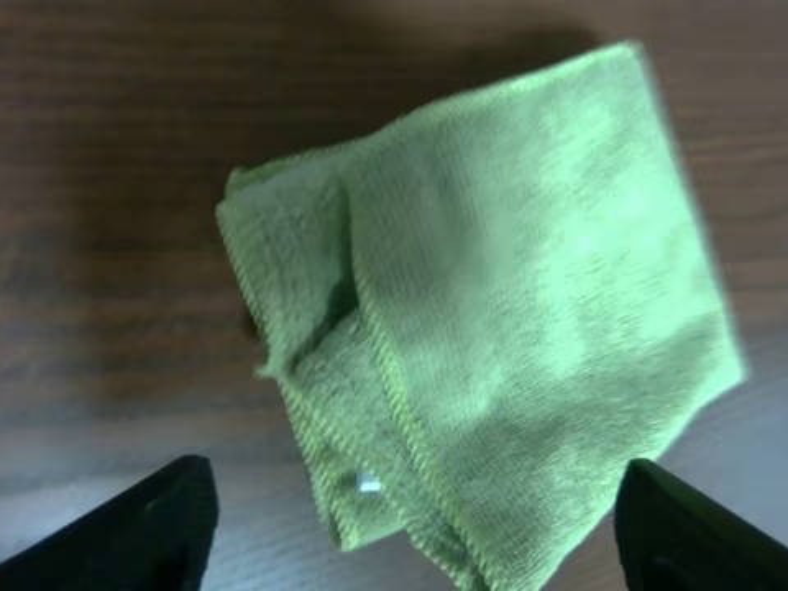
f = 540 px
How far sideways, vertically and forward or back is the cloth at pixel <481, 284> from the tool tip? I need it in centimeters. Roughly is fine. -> 2 right; 1 up; 6 forward
